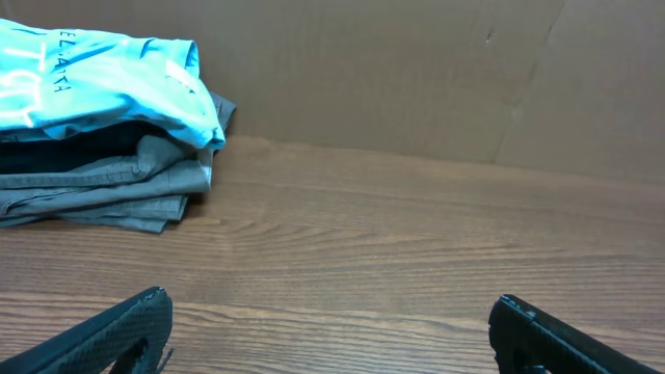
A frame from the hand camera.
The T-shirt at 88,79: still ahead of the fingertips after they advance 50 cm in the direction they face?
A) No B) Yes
A) No
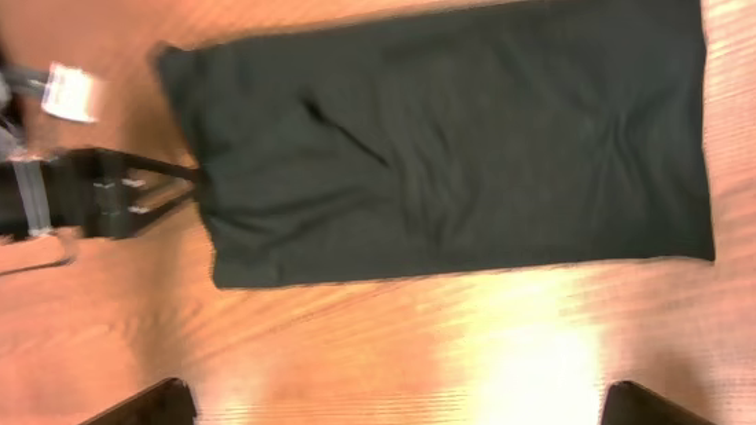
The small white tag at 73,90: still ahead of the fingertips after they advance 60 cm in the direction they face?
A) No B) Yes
A) No
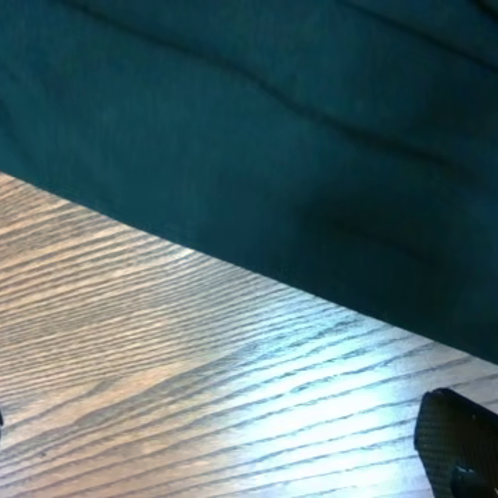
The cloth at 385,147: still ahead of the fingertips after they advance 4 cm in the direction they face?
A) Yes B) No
A) Yes
